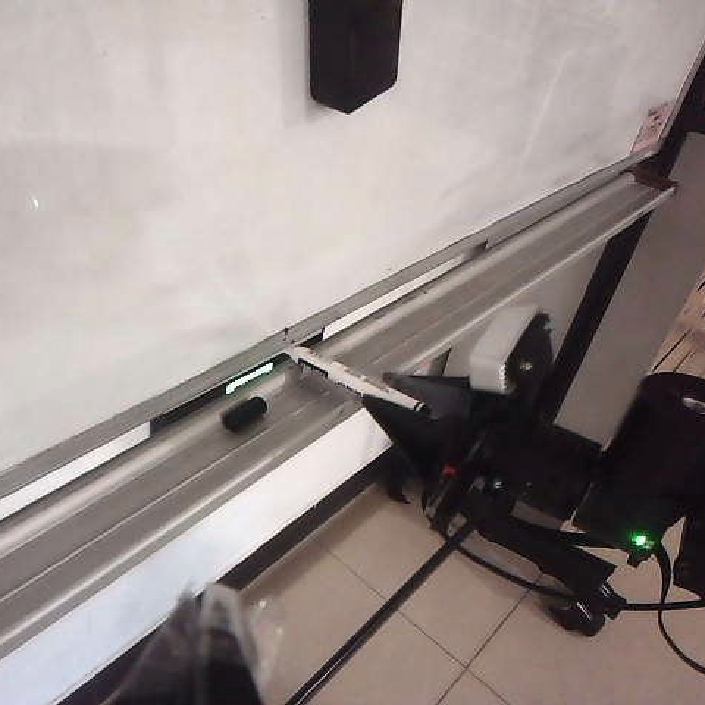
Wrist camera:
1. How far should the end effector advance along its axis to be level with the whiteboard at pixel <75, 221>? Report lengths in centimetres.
approximately 24.4 centimetres
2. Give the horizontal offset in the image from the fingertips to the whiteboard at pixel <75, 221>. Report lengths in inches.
left by 3.2 inches
